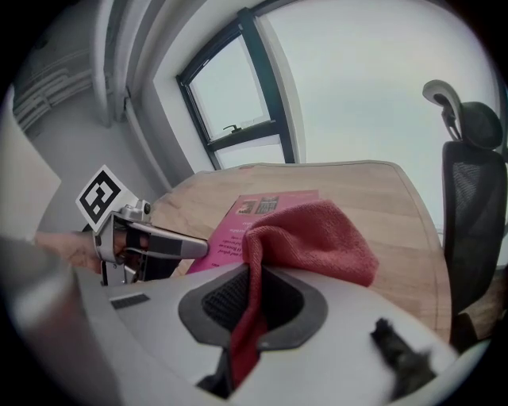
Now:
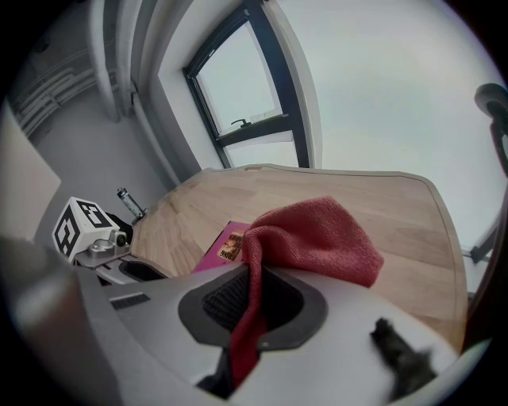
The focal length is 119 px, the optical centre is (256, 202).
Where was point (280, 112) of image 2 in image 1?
[268, 119]
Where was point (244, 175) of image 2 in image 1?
[239, 174]
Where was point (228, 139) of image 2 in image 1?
[219, 144]
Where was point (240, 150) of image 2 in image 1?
[230, 153]
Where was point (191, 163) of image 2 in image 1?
[184, 167]
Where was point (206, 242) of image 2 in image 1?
[214, 223]
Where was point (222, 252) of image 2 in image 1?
[239, 212]
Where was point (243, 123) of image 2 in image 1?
[234, 128]
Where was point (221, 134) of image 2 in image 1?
[212, 139]
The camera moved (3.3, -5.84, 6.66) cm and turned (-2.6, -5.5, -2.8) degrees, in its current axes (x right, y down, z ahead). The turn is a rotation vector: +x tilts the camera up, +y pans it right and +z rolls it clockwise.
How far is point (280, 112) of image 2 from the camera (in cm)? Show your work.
Match in image 1: (268, 119)
Lens distortion: too large to triangulate
Estimated depth: about 68.2 cm
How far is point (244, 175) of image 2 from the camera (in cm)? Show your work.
Match in image 1: (239, 174)
Lens distortion: small
With the camera's turn undone = (239, 174) rotated by (2.6, 5.5, 2.8) degrees = (252, 168)
Parallax in x = 252 - 244 = 8 px, too small to triangulate
Estimated depth: about 54.1 cm
